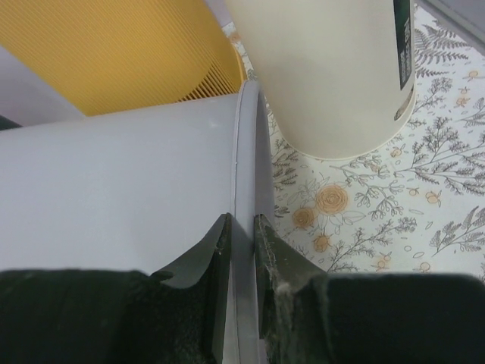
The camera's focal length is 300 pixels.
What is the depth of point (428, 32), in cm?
41.0
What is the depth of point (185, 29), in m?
0.36
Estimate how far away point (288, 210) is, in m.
0.38
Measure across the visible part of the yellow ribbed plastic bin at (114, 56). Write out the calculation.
Real size ≈ 30.9 cm
Edges: (17, 58), (239, 58)
Size in pixels = 239 − 17 = 222 px
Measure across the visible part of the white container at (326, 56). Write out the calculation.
Real size ≈ 17.2 cm
Edges: (259, 79), (414, 79)
Size in pixels = 414 − 259 = 155 px
